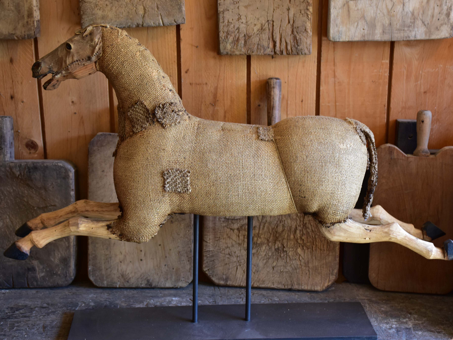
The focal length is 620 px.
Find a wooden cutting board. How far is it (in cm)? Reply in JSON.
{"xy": [134, 256], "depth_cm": 121.6}
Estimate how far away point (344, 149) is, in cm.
94.7
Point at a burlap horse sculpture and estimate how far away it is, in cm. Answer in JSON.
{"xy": [210, 160], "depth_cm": 94.4}
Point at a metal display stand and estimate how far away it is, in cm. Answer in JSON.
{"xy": [219, 321], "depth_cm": 108.9}
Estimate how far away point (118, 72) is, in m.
0.964
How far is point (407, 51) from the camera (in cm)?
115.7
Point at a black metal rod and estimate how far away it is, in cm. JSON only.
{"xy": [195, 264], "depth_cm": 107.1}
